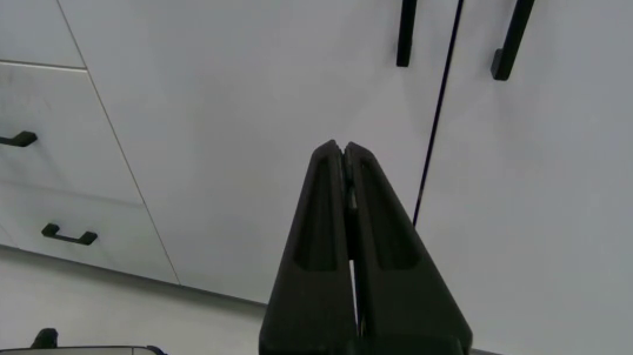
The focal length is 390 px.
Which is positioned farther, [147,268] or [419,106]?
[147,268]

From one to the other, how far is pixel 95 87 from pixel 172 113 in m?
0.10

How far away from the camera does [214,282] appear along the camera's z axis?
0.68 m

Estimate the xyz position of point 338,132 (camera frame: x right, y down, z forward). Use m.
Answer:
(0.024, -0.048, 0.415)

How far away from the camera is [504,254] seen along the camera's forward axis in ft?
1.50

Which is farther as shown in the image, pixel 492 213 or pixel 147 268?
pixel 147 268

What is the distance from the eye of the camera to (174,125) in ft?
1.52

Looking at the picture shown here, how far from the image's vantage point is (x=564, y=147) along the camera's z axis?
1.149 feet

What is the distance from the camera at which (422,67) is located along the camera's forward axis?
1.107ft

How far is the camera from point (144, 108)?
1.500ft

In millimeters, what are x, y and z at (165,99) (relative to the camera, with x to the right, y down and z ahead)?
(-173, -90, 440)

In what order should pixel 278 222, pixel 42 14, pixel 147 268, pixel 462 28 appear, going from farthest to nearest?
pixel 147 268 → pixel 278 222 → pixel 42 14 → pixel 462 28

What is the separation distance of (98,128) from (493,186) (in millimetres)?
482

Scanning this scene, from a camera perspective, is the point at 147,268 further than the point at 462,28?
Yes

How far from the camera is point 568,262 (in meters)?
0.44

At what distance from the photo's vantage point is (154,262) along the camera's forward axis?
689 millimetres

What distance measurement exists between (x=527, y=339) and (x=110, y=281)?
31.47 inches

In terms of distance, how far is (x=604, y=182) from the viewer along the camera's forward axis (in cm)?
36.6

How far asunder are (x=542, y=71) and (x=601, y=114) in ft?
0.22

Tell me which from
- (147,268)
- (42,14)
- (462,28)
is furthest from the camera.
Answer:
(147,268)

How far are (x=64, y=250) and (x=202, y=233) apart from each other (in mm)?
362

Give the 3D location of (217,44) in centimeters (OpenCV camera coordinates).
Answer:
(-9.9, -13.3, 38.0)

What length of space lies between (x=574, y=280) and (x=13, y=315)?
3.271ft
